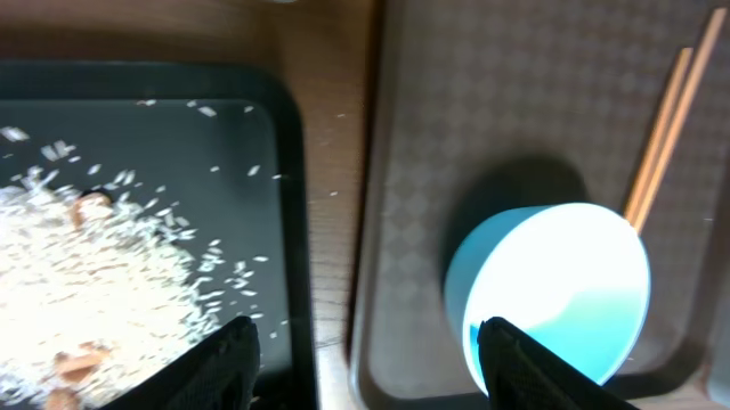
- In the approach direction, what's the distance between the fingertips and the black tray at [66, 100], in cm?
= 9.2
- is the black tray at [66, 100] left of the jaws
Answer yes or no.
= yes
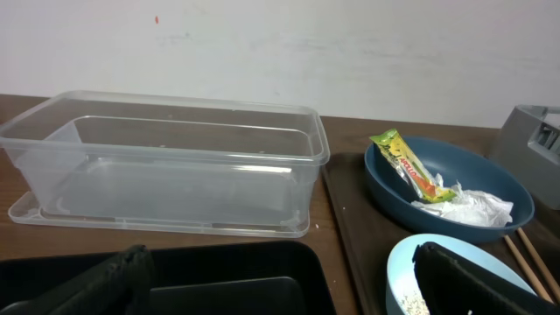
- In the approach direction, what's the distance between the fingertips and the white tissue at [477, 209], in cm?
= 20.6
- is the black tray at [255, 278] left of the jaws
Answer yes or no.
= yes
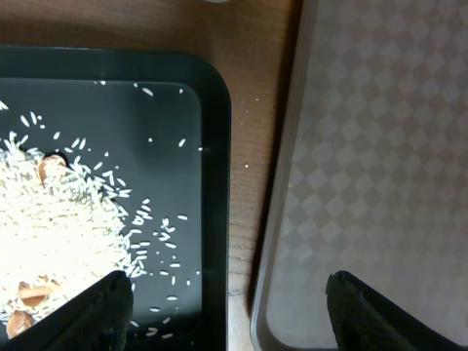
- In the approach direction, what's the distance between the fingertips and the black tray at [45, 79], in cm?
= 10.4
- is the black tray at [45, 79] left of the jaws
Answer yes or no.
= yes
